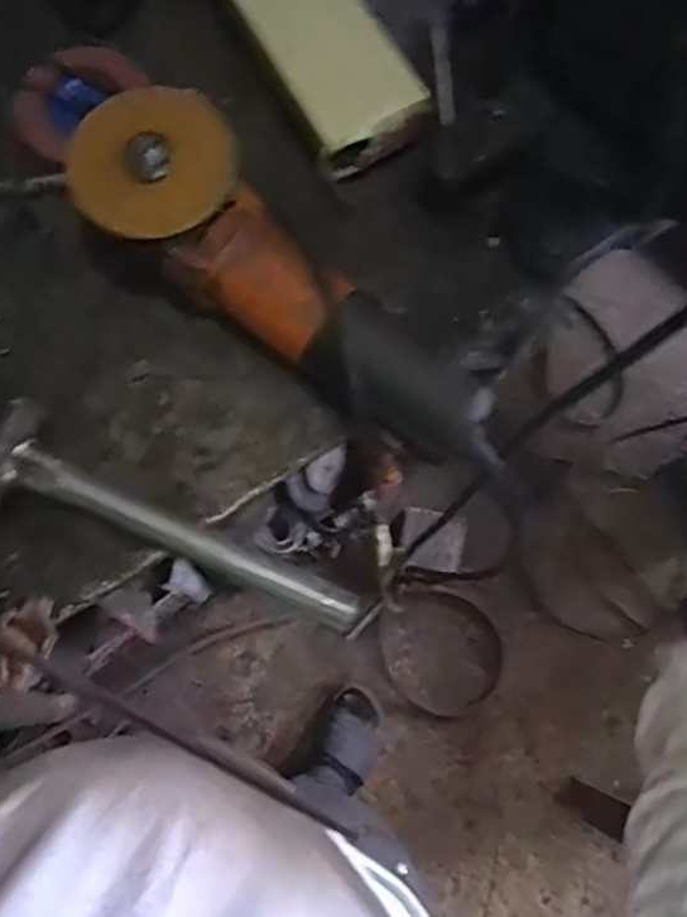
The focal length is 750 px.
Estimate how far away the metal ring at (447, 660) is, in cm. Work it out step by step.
Endpoints: (439, 588), (439, 718)
Actual span: about 22.9 cm
Apparent span = 718 - 588 = 130 px
Distance from the camera = focal length * actual span / apparent span = 750 * 22.9 / 130 = 132.1 cm
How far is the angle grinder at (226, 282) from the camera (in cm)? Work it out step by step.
Endpoints: (54, 52), (498, 472)
Actual span: about 36.7 cm
Apparent span = sqrt((498 - 54)^2 + (472 - 52)^2) = 611 px
Distance from the camera = focal length * actual span / apparent span = 750 * 36.7 / 611 = 45.0 cm
